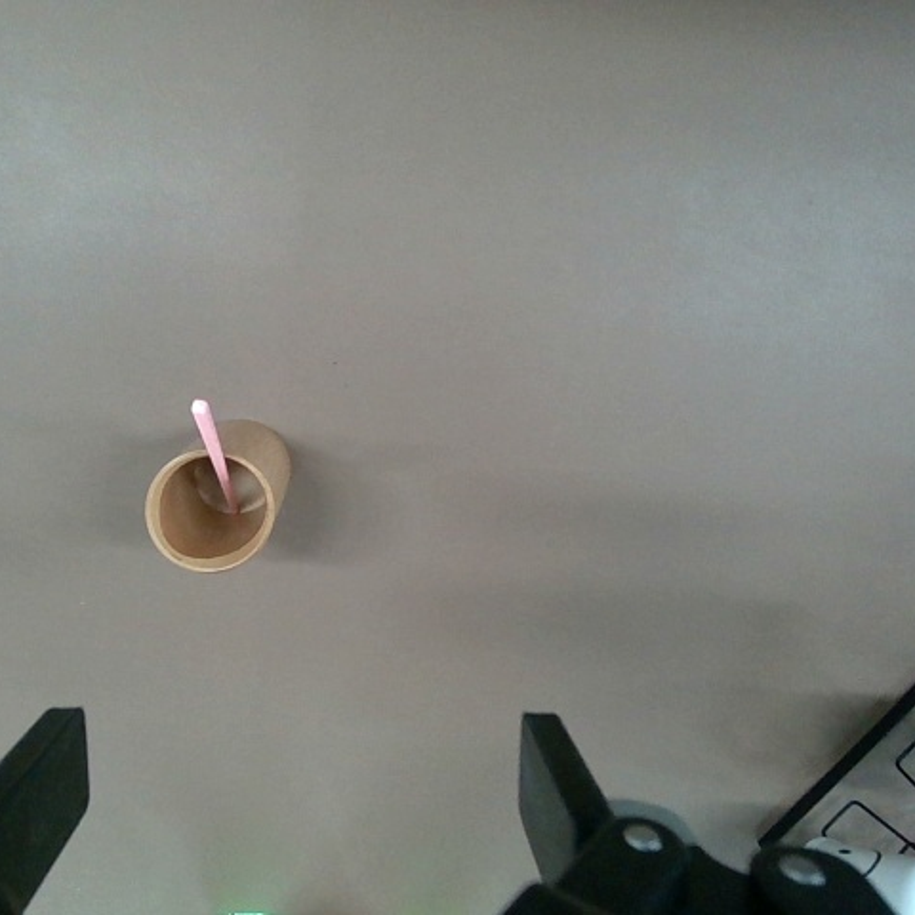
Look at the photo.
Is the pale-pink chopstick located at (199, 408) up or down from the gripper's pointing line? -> up
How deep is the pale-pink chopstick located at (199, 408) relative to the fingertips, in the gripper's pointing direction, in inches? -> about 8.5 in
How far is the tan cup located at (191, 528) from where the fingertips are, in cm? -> about 36.7 cm
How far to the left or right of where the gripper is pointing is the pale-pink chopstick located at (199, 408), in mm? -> 67 mm left
